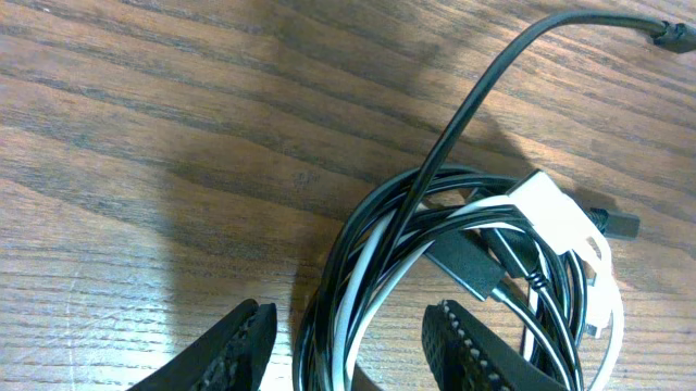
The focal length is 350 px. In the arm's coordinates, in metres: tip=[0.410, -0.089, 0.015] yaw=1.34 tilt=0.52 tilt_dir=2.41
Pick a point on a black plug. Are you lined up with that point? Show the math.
Black plug: at (675, 41)
Where the gripper would land: (339, 310)
Offset right in the image ≈ 0.148 m
Offset up in the image ≈ 0.101 m
Image right, in the arm's axes = (cos(yaw), sin(yaw)) = (cos(1.34), sin(1.34)) = (0.229, 0.973)
Image up, in the arm's axes = (-sin(yaw), cos(yaw)) = (-0.973, 0.229)
Move = offset right * image right + offset up * image up = 0.148 * (0.229, 0.973) + 0.101 * (-0.973, 0.229) = (-0.064, 0.167) m
Goal = tip + move = (0.410, -0.089) + (-0.064, 0.167) = (0.346, 0.078) m
Distance to move = sqrt((-0.064)^2 + 0.167^2) = 0.179 m
Lined up (within 0.02 m)? 0.179 >= 0.02, so no
